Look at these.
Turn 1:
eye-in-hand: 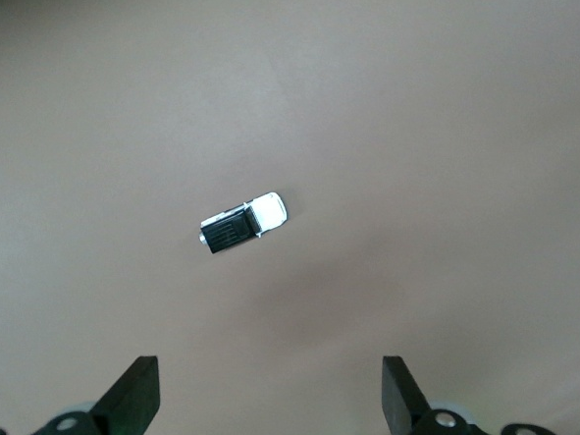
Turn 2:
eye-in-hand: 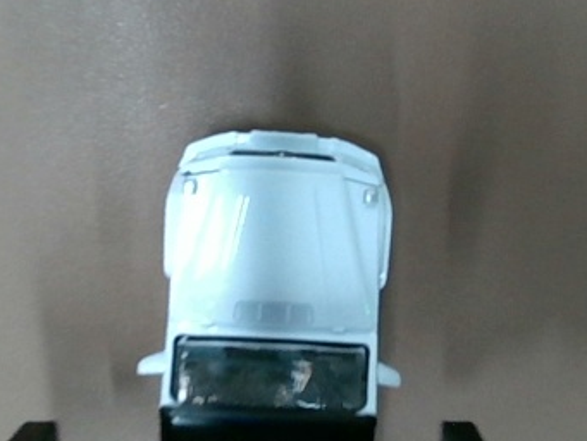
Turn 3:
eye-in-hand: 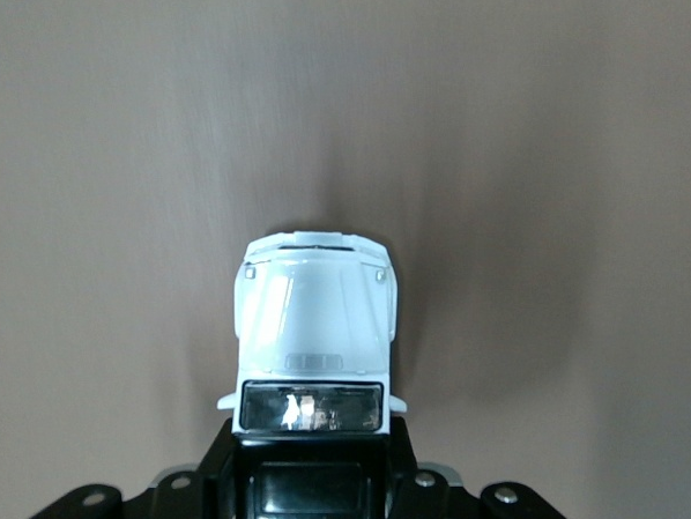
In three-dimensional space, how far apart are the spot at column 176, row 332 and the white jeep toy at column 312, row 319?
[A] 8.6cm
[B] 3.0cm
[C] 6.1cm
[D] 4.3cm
C
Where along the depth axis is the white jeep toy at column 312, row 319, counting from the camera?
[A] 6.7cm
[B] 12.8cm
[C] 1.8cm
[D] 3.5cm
B
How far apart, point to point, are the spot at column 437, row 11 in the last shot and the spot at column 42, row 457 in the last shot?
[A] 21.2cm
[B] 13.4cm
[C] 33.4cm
A
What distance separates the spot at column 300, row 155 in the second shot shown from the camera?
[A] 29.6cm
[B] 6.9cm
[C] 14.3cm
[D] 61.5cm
C
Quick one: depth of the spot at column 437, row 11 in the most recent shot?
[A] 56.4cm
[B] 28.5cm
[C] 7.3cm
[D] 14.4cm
D
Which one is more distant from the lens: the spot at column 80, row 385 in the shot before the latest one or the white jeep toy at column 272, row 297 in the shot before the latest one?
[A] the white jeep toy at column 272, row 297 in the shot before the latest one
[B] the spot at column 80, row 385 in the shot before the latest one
B
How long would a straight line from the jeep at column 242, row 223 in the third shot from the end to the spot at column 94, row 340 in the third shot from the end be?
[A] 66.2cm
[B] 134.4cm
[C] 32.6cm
C
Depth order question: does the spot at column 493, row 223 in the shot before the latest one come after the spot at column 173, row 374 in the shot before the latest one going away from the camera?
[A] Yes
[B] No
A
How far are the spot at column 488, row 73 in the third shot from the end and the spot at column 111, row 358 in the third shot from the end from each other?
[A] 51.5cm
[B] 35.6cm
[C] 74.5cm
C
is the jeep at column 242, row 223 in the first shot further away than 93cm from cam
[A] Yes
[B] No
B
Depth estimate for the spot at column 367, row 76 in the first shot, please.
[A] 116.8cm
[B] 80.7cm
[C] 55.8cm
C
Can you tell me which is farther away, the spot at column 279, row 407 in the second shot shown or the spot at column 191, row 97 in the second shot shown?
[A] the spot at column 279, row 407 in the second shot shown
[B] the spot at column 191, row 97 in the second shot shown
B
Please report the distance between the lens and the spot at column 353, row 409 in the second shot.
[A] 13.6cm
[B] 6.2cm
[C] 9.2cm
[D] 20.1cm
A
